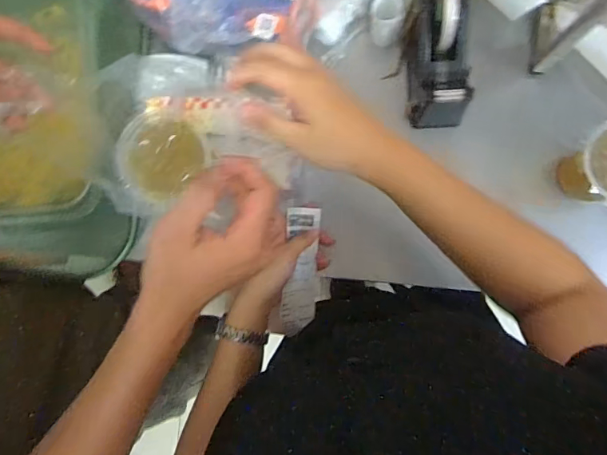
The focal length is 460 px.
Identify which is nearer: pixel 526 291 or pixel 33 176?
pixel 526 291

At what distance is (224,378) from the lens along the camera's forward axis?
478 mm

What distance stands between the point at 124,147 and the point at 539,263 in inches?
15.20

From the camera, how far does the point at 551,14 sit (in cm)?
55.9

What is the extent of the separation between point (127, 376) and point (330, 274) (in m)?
0.319

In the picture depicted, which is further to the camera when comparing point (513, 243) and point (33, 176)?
point (33, 176)

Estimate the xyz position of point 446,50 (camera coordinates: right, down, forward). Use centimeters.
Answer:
(16.1, -19.9, 51.9)

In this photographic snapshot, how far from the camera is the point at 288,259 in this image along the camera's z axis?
513mm

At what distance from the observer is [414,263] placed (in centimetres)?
62.3

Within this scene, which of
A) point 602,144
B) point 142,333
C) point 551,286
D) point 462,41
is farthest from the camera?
point 462,41

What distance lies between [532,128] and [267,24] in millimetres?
348

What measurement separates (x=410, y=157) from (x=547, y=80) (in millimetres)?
323

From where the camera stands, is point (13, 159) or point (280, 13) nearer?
point (280, 13)

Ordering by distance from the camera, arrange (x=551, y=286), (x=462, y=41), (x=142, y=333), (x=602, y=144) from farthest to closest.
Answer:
(x=462, y=41)
(x=602, y=144)
(x=551, y=286)
(x=142, y=333)

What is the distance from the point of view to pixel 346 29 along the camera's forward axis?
582mm

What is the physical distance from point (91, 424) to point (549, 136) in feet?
1.872

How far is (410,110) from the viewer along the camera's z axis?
57.0 cm

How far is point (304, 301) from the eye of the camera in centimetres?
55.6

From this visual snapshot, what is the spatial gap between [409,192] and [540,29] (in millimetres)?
354

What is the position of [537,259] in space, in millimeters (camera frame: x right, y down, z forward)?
(190, 26, 376)

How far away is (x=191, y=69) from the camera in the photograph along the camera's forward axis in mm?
460

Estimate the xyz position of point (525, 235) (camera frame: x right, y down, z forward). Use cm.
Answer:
(18.1, 0.7, 37.8)

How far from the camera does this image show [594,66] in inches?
21.62
